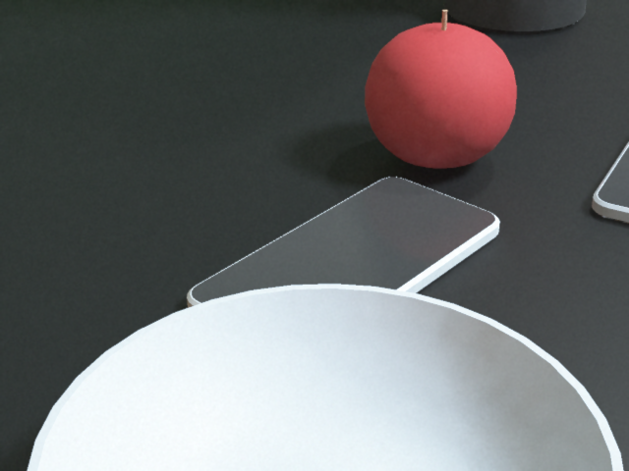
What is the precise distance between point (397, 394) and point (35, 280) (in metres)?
0.18

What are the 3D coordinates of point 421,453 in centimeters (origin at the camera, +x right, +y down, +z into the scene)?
(3.7, 7.6, 36.4)

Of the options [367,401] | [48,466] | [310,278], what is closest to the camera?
[48,466]

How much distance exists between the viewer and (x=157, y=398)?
1.186ft

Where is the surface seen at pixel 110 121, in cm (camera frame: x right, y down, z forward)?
(-11.9, -6.7, 61.4)

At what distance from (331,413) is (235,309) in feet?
0.17

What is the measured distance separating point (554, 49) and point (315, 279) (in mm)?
330

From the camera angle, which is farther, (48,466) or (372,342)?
(372,342)

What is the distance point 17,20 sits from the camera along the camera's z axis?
0.76 metres

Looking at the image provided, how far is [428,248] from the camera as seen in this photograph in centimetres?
47.4

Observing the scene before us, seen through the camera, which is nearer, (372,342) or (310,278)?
(372,342)

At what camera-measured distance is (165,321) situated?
1.211 feet

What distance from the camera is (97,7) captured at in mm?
787

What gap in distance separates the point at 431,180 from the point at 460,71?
63 mm

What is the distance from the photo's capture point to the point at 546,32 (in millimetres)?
730

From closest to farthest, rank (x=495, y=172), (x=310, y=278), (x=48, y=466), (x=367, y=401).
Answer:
1. (x=48, y=466)
2. (x=367, y=401)
3. (x=310, y=278)
4. (x=495, y=172)

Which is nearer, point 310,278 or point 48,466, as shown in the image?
point 48,466

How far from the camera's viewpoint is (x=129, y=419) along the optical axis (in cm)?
35.1

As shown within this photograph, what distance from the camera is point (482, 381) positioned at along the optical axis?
364 mm

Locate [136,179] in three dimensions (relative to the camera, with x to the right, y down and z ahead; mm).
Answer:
(-94, -30, 551)

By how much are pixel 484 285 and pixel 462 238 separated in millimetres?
28

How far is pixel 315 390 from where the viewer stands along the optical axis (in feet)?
1.25

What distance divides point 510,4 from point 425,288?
323 mm
